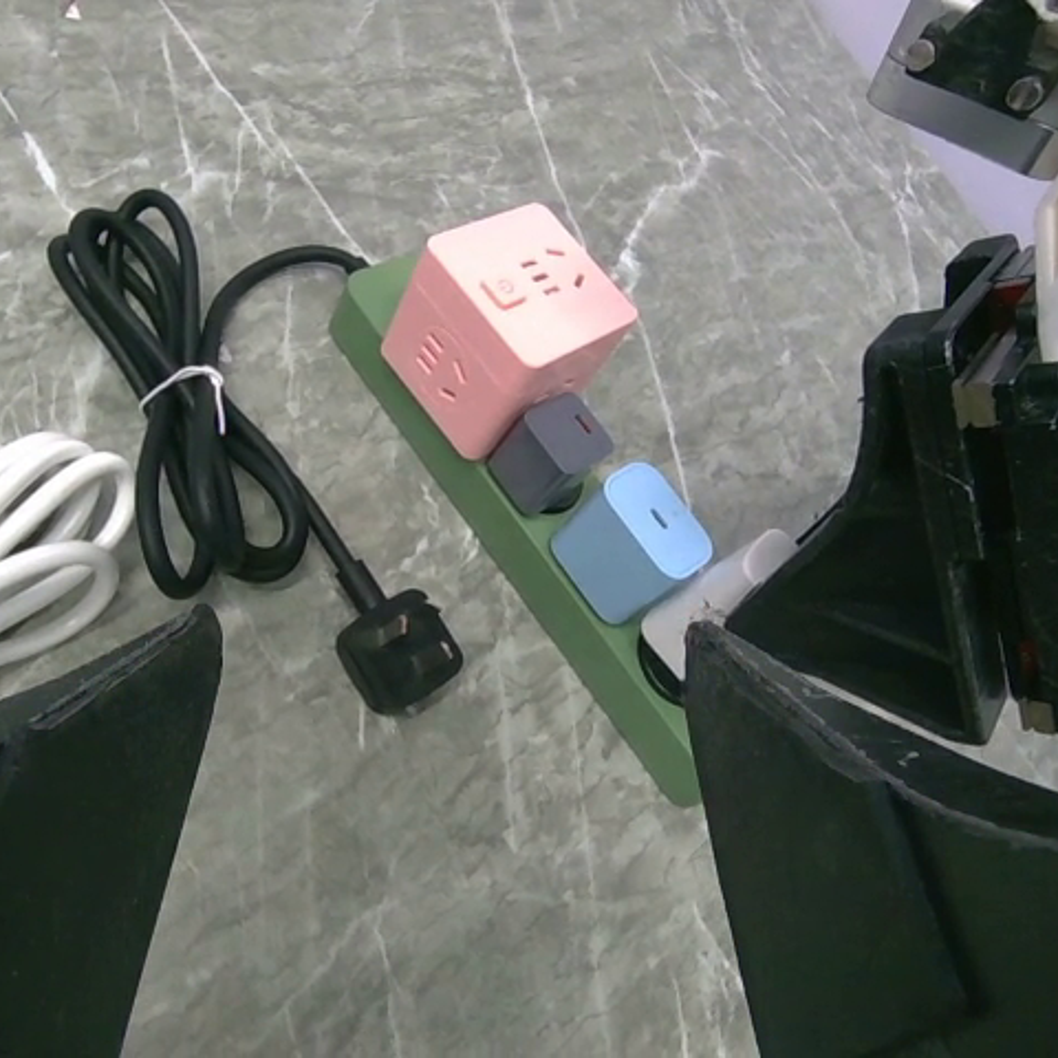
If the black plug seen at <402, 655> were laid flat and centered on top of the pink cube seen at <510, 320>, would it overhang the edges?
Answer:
No.
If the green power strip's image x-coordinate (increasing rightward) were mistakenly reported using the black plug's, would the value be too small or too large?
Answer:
Too small.
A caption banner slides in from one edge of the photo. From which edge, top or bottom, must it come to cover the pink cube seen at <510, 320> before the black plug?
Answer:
Top.
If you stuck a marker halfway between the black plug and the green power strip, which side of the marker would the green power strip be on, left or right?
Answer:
Right.
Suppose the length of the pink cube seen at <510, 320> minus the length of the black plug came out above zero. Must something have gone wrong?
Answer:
No.
